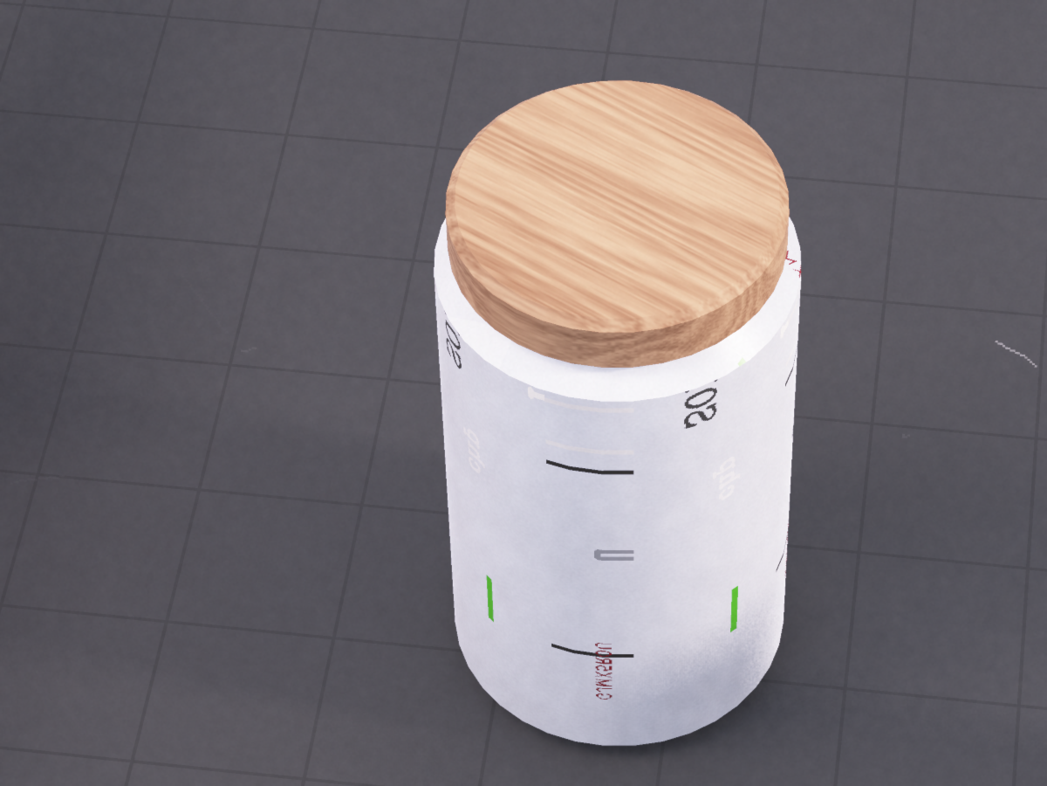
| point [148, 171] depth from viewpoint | 998 mm |
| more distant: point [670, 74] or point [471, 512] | Point [670, 74] |
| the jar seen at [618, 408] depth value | 775 mm |
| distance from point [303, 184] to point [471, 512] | 189 mm |
